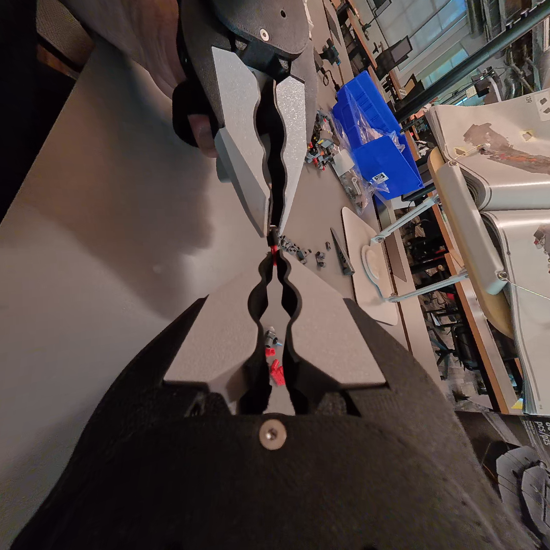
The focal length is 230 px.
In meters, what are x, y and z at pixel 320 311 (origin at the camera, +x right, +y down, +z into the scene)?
(0.017, 0.014, 0.088)

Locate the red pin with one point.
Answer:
[274, 253]

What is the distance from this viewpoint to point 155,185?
194 millimetres

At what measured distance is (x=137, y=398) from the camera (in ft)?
0.195

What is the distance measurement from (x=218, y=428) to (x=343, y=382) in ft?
0.113

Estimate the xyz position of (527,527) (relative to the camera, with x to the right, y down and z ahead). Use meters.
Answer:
(0.383, 0.383, 0.350)

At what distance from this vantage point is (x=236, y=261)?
9.06 inches

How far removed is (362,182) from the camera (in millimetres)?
513

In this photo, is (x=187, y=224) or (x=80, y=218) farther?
(x=187, y=224)

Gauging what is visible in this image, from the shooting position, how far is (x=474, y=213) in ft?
1.029

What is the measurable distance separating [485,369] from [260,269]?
74.95 inches

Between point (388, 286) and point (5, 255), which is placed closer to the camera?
point (5, 255)

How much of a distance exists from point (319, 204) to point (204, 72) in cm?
30.2

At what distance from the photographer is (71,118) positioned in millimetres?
164

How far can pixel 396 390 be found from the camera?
62 millimetres

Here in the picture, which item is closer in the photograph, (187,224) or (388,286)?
(187,224)

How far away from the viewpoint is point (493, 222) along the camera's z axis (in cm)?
29.8

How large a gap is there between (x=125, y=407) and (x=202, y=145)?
0.493 ft
